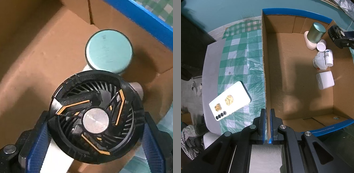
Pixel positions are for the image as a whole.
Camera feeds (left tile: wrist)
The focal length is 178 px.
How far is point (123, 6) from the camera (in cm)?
15.3
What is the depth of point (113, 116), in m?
0.107
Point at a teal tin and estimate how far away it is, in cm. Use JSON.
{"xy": [109, 50], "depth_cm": 15.4}
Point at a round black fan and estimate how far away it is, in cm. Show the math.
Position in the image: (95, 119)
Endpoints: (63, 82), (127, 152)
Size in pixels = sqrt((127 - 63)^2 + (152 - 82)^2) = 95 px
Physical size: about 6.1 cm
Depth = focal length * physical size / size in pixels = 178 * 6.1 / 95 = 11.4 cm
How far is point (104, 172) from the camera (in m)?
0.138
